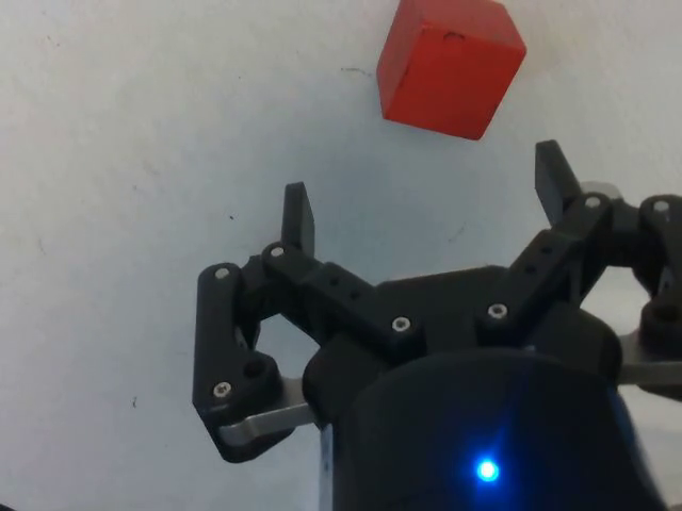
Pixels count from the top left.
### quick q: the point at (635, 394) under 100 cm from the cam? Write 1 for yes and 0 for no.
1

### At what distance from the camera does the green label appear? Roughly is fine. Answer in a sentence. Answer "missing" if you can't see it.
missing

### Find the distance between the point at (64, 177) and the point at (231, 208). Roughly is fine. Answer in a sentence.
My estimate is 10 cm.

### Locate the red cube with one point. Answer "missing" if you can't see it.
(450, 64)

